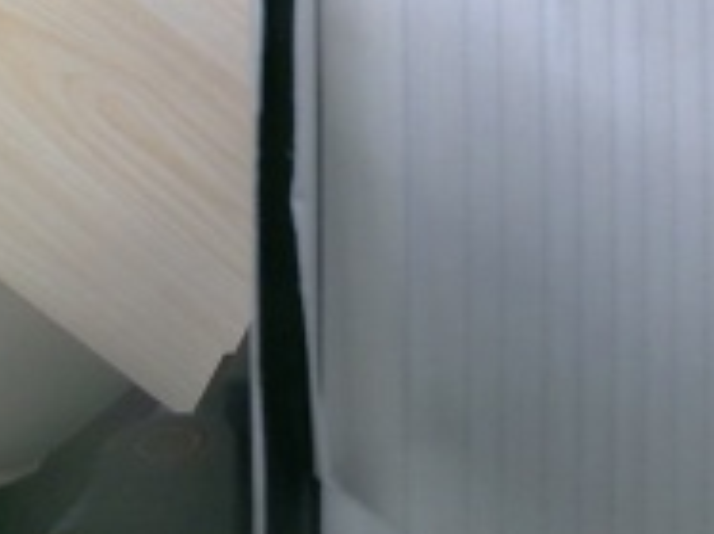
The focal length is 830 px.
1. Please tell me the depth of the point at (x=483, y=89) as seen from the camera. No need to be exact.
6 cm
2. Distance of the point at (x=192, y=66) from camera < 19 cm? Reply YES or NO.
NO
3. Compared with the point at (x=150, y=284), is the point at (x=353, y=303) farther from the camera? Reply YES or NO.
NO
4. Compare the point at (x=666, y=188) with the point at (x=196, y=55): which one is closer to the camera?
The point at (x=666, y=188)
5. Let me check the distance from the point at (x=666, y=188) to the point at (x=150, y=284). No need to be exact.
26 cm
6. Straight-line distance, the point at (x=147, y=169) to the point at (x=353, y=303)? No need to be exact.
25 cm
